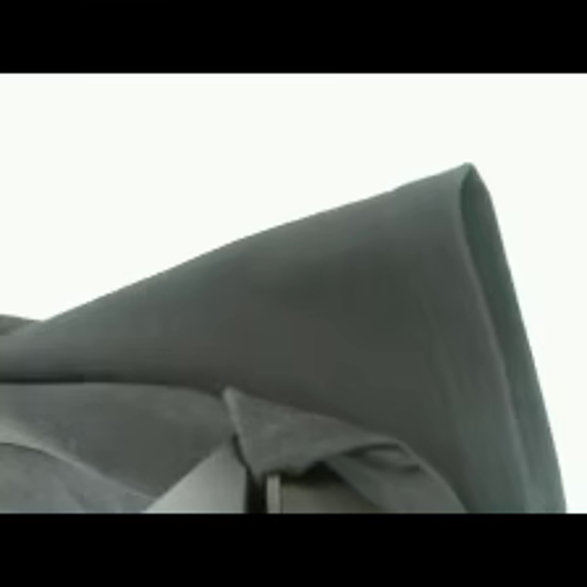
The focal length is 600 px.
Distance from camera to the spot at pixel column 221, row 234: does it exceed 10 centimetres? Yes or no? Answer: yes
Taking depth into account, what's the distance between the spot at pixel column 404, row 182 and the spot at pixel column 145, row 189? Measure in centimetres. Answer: 11.9
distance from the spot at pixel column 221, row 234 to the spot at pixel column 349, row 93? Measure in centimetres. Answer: 7.6
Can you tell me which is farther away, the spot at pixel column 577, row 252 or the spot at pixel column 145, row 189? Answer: spot at pixel column 145, row 189
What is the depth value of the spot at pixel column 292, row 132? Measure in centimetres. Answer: 20.2
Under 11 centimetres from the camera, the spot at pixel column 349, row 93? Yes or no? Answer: no
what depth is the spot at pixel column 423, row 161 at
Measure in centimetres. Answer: 17.8
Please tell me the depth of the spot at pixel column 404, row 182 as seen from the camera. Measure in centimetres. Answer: 18.3
